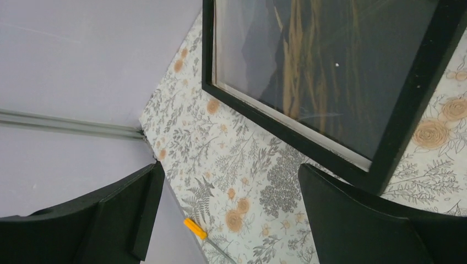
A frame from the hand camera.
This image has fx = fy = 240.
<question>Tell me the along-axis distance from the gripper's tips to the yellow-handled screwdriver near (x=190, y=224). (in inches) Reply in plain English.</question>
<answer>The gripper's remaining advance to be level with the yellow-handled screwdriver near (x=190, y=224) is 4.3 in.</answer>
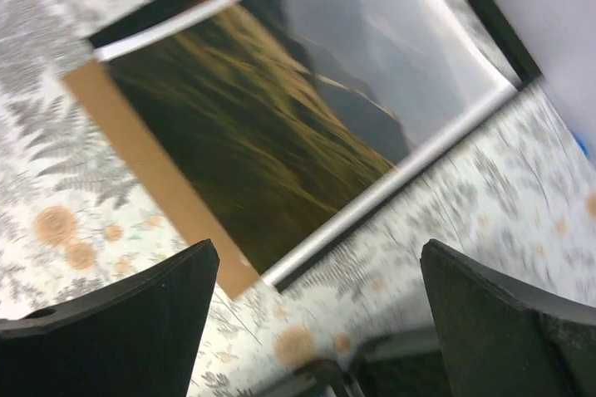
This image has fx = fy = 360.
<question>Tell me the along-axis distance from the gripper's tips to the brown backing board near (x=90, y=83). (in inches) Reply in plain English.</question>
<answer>The gripper's remaining advance to be level with the brown backing board near (x=90, y=83) is 10.5 in.</answer>
